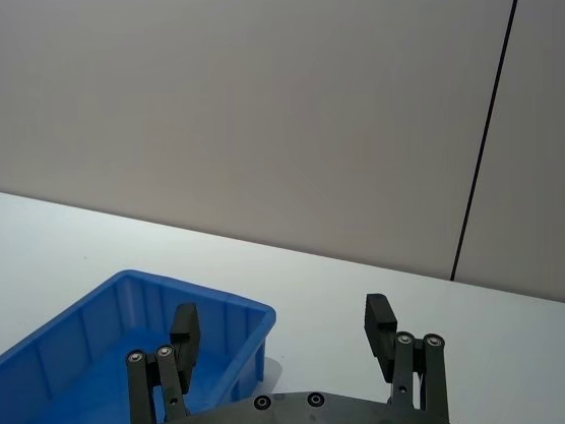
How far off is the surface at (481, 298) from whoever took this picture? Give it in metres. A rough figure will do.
0.52 m
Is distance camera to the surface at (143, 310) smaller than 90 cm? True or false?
true
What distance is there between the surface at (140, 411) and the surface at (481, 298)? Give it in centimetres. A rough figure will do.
50 cm
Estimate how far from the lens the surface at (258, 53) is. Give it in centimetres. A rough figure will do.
54 cm
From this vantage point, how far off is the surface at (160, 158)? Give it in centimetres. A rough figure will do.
65 cm
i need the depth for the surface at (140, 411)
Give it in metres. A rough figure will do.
0.12 m
